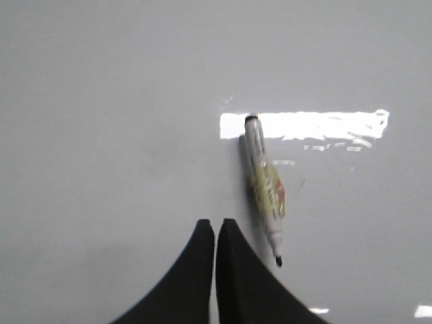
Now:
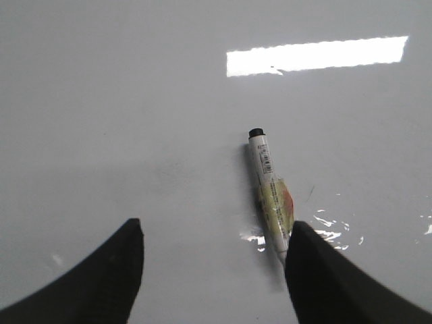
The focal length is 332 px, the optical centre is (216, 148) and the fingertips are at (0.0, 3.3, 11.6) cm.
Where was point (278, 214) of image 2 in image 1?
[270, 195]
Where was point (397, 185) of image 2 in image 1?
[384, 183]
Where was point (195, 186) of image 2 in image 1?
[188, 169]
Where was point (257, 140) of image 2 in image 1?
[252, 124]
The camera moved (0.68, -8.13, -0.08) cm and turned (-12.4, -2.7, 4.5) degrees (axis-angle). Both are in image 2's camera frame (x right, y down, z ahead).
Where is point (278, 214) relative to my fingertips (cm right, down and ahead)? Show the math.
Match in image 1: (270, 195)
Lens distortion: small
Without the rotation = (270, 195) rotated by (12.4, 2.7, -4.5) degrees = (287, 118)
Disparity in y = 118 - 214 = -96 px
Pixels from centre = 118 - 148 = -30 px
Depth = (focal length * move down - pixels from centre * move ahead) / disparity = (332 * (-8.13) - (-30) * (-0.08)) / (-96) = (-2699.16 - 2.4) / (-96) = -2701.56 / (-96) = 28.1 cm
Right of the camera = (x - centre x) * depth / focal length = (278 - 216) * 28.1 / 332 = 5.2 cm
Down from the camera = (y - centre y) * depth / focal length = (214 - 148) * 28.1 / 332 = 5.6 cm
From the fingertips = (right, down, depth) - fingertips = (5.2, 5.6, 28.1) - (0.0, 3.3, 11.6) = (5.2, 2.3, 16.5) cm
Between the fingers? no
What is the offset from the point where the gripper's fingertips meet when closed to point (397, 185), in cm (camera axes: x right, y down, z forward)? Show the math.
Match in image 1: (384, 183)
Lens distortion: small
Without the rotation = (384, 183) rotated by (12.4, 2.7, -4.5) degrees = (405, 97)
Disparity in y = 97 - 185 = -88 px
Pixels from centre = 97 - 148 = -51 px
Depth = (focal length * move down - pixels from centre * move ahead) / disparity = (332 * (-8.13) - (-51) * (-0.08)) / (-88) = (-2699.16 - 4.08) / (-88) = -2703.24 / (-88) = 30.7 cm
Right of the camera ~ 16.5 cm
Down from the camera ~ 3.4 cm
From the fingertips = (right, down, depth) - fingertips = (16.5, 3.4, 30.7) - (0.0, 3.3, 11.6) = (16.5, 0.1, 19.1) cm
Between the fingers? no
